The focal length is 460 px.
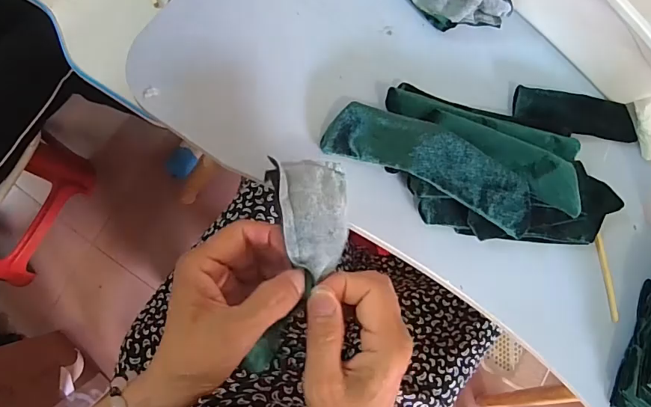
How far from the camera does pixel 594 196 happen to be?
373mm

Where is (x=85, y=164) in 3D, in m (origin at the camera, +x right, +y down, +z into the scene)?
(-0.535, -0.100, 0.936)

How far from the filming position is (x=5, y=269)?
2.622 ft

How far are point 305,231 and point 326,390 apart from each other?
3.82 inches

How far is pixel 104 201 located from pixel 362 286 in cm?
85.3

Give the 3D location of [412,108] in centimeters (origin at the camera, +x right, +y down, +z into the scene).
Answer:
(6.6, -7.3, 34.4)

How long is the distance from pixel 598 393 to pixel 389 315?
0.931 feet

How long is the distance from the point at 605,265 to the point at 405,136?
249 millimetres

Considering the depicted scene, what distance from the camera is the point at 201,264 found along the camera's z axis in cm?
26.6

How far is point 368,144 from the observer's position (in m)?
0.340

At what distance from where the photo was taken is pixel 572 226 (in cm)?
36.9

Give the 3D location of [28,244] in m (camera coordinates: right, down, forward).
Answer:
(-0.613, 0.071, 0.812)

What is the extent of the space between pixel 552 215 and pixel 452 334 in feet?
0.887

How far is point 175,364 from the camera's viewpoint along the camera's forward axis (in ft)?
0.812

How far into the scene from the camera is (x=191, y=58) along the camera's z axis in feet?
1.096

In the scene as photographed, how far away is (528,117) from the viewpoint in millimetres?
383

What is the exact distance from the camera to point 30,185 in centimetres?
81.2
